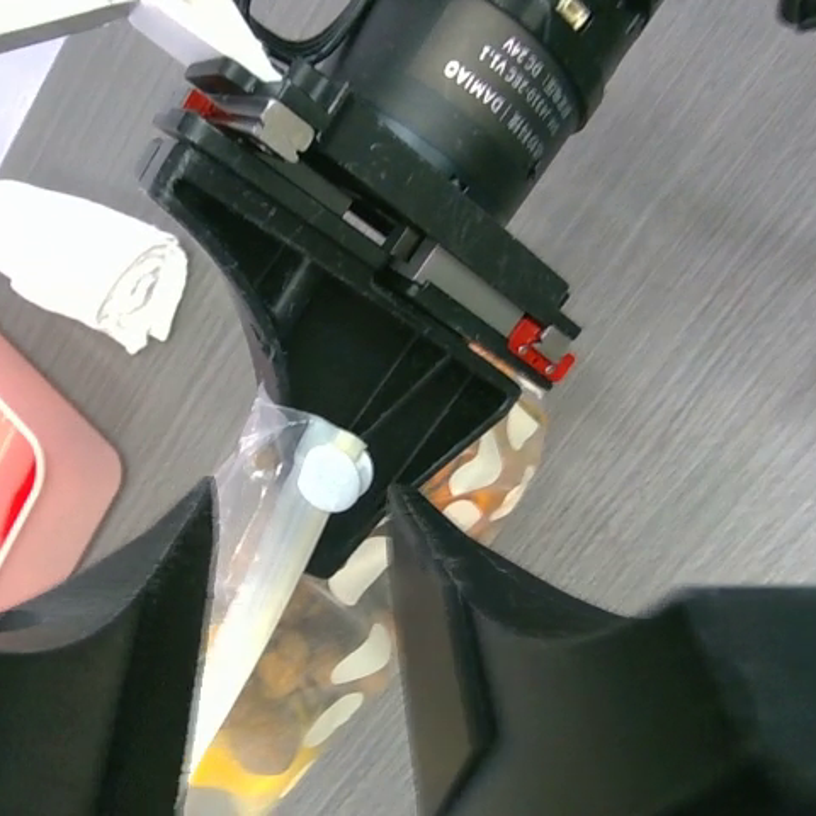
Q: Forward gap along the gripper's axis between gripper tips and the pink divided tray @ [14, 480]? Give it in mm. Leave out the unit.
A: 187
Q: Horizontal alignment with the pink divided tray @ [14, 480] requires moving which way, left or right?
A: left
